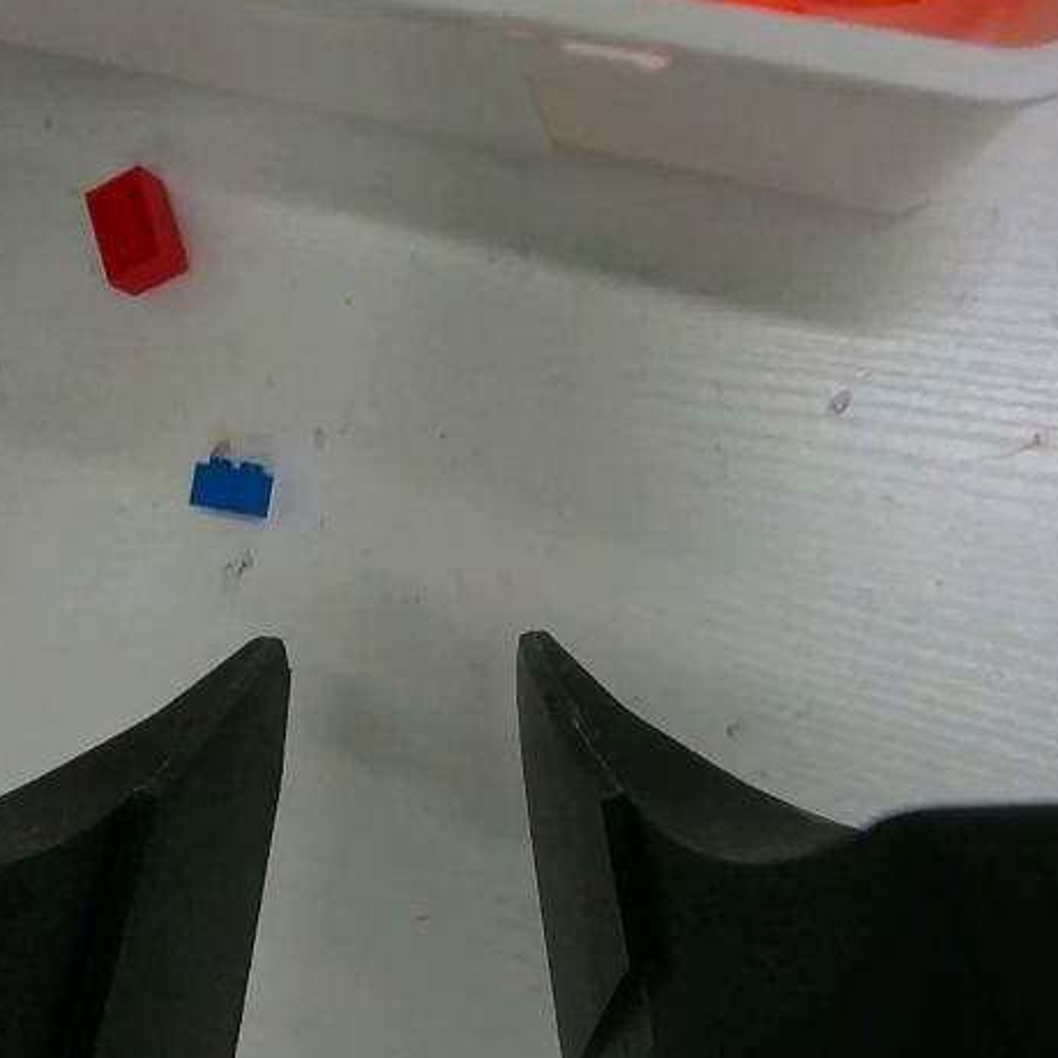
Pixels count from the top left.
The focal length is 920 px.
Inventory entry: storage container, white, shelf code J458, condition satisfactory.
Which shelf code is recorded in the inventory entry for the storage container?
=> The recorded shelf code is J458.
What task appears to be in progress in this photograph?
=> Picking up toy bricks
Width of the red brick at (134, 229) please. In cm, please. Reply in plain English.
=> 1.8 cm, roughly.
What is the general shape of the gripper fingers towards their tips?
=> Tapered and narrow
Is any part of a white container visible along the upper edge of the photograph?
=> Yes, part of a white container is visible along the upper edge.
Where along the depth axis is the small blue brick at (229, 487), counting from the camera? In cm, please. Reply in plain English.
=> Its depth is about 20.0 cm.
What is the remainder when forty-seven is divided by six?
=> Five
Give an estimate of the distance between the red brick at (134, 229) and the small blue brick at (229, 487). In cm, please. Reply in plain English.
=> Approximately 6.3 cm.
